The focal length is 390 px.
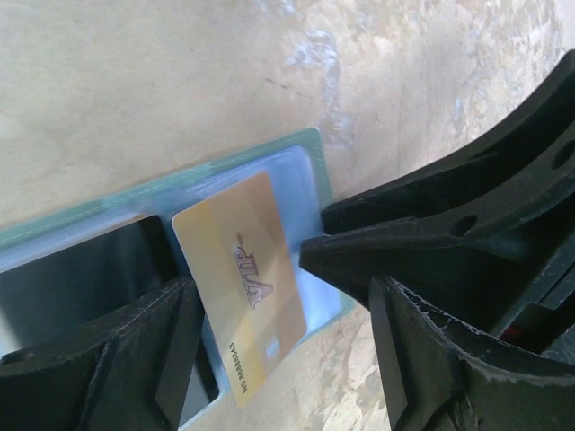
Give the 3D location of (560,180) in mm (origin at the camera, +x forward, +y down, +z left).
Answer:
(90, -9, -66)

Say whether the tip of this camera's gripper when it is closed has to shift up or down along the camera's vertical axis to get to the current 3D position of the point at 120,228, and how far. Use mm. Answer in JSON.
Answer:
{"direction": "up", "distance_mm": 20}

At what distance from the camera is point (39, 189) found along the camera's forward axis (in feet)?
0.43

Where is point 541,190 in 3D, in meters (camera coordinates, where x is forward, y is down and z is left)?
(0.095, -0.006, -0.065)

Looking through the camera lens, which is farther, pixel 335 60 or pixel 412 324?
pixel 335 60

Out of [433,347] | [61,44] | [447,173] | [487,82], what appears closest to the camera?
[433,347]

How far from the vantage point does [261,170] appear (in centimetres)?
17.2

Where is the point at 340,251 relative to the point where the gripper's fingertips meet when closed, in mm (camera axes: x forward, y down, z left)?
(9, -10, -22)

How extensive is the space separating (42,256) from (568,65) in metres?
0.18

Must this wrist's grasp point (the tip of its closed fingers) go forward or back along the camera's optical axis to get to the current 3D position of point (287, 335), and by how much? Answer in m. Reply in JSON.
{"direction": "forward", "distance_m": 0.040}

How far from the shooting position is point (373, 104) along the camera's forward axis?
21.1 centimetres

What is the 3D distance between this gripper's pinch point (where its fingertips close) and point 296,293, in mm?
45

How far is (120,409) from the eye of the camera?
82mm

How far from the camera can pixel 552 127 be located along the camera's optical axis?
0.13 metres

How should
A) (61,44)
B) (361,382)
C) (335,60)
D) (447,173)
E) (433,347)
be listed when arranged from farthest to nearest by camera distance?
1. (361,382)
2. (335,60)
3. (447,173)
4. (61,44)
5. (433,347)

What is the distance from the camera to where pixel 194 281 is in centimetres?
13.6

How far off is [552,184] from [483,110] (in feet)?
0.70

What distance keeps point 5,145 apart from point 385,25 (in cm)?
18.4

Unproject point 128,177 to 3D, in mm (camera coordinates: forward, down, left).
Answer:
(145, -14, 58)

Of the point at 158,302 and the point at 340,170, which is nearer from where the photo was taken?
the point at 158,302

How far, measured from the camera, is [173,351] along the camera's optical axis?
114 mm

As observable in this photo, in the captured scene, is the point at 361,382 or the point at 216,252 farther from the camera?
the point at 361,382

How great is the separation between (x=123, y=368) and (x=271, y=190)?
0.344 feet

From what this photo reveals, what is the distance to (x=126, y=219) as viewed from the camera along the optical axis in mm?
146

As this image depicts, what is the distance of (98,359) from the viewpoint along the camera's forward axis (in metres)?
0.07
